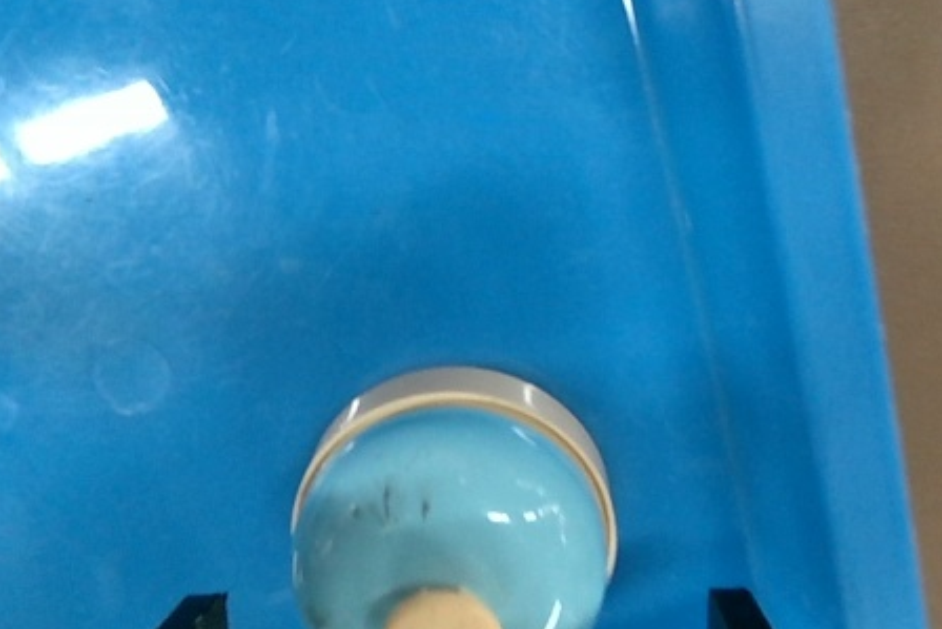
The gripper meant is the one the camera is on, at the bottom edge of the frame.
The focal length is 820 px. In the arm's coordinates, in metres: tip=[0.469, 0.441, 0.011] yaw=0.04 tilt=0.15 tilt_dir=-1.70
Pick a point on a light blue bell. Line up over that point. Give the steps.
Light blue bell: pixel (455, 539)
Where the gripper would land: (468, 606)
Gap right in the picture ≈ 0.000 m
Gap up in the picture ≈ 0.026 m
Picture right, in the arm's axes = (cos(yaw), sin(yaw)) = (cos(0.04), sin(0.04)) = (0.999, 0.040)
Picture up, in the arm's axes = (-sin(yaw), cos(yaw)) = (-0.040, 0.999)
Move = gap right * picture right + gap up * picture up = 0.000 * (0.999, 0.040) + 0.026 * (-0.040, 0.999) = (-0.001, 0.026) m
Target = tip + move = (0.469, 0.441) + (-0.001, 0.026) = (0.468, 0.467) m
Length of the move = sqrt((-0.001)^2 + 0.026^2) = 0.026 m
Lined up before the move (within 0.02 m)? 0.026 >= 0.02, so no
